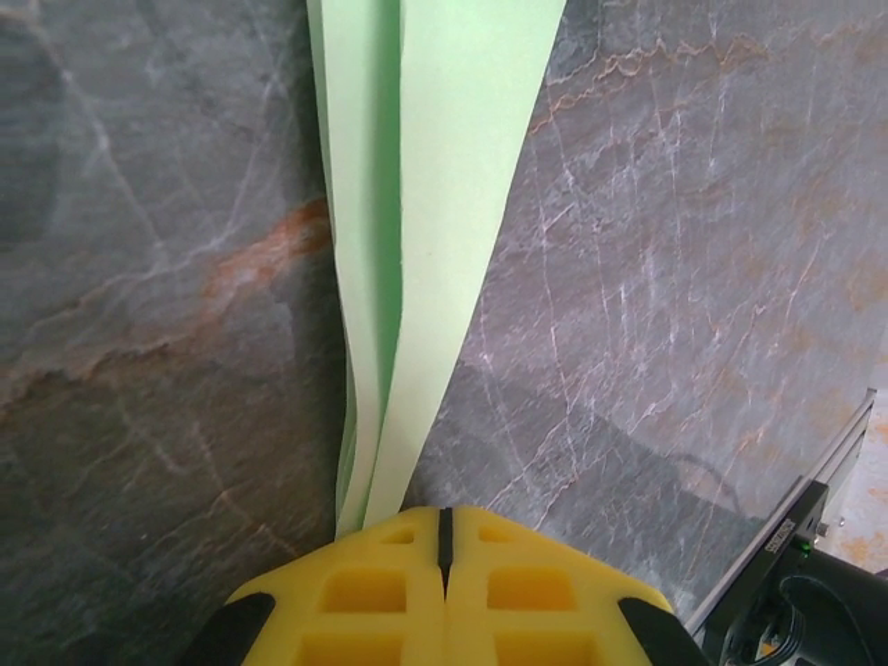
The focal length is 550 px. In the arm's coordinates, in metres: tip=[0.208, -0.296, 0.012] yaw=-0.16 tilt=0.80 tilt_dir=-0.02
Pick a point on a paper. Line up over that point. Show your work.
Paper: pixel (430, 82)
Where the gripper would land: (428, 525)
Error right in the picture ≈ 0.006 m
Error up in the picture ≈ 0.072 m
Picture right, in the arm's axes = (cos(yaw), sin(yaw)) = (cos(-0.16), sin(-0.16)) = (0.987, -0.159)
Picture up, in the arm's axes = (-sin(yaw), cos(yaw)) = (0.159, 0.987)
Move = error right × picture right + error up × picture up = 0.006 × (0.987, -0.159) + 0.072 × (0.159, 0.987) = (0.017, 0.070) m
New position = tip + move = (0.208, -0.296) + (0.017, 0.070) = (0.225, -0.226) m
Length of the move = √(0.017² + 0.070²) = 0.072 m
Lined up already (within 0.02 m)? 0.072 ≥ 0.02, so no
